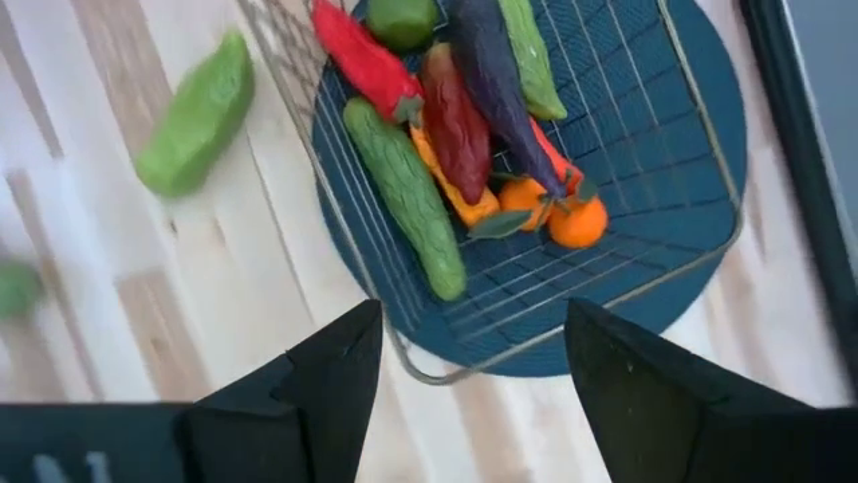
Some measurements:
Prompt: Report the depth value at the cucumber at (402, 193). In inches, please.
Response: roughly 12.6 inches

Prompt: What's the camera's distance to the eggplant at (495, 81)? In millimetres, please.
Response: roughly 295 millimetres

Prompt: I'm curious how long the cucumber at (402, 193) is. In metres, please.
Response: roughly 0.165 metres

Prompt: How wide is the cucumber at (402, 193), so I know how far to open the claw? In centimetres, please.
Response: roughly 4.0 centimetres

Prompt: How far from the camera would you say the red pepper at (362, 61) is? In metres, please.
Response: roughly 0.309 metres

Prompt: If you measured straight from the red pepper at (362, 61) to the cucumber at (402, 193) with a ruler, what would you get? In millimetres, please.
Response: roughly 99 millimetres

